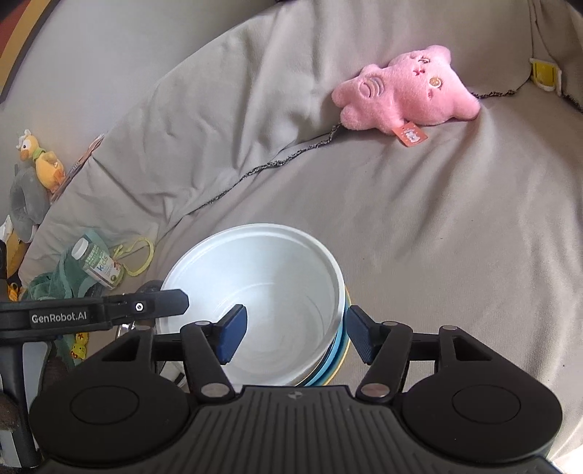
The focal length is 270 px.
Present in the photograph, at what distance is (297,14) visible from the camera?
34.2 centimetres

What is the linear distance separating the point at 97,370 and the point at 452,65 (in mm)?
598

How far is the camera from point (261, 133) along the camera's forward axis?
0.496 metres

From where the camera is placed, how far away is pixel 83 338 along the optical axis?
53.7 cm

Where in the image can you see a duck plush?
(36, 157)

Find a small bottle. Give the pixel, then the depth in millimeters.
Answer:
(97, 266), 560 millimeters

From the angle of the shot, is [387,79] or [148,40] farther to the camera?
[148,40]

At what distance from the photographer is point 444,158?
1.067 ft

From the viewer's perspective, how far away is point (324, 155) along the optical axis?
0.458m

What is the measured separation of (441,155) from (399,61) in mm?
186

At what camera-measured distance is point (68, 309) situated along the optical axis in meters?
0.107

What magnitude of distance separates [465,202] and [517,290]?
123 mm

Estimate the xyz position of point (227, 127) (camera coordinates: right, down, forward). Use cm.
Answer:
(-13.8, -23.4, 49.3)

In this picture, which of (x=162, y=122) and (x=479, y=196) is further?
(x=162, y=122)

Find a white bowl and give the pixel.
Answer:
(262,292)

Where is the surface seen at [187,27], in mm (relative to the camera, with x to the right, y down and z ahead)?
(-282, -564, 493)

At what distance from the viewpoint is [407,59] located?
0.344 m

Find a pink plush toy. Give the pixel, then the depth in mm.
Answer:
[405,97], 357 mm

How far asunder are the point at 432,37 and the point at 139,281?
0.834 meters

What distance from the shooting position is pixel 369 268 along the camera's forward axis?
0.981ft

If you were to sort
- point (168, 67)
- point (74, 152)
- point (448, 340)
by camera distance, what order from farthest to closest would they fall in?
1. point (74, 152)
2. point (168, 67)
3. point (448, 340)
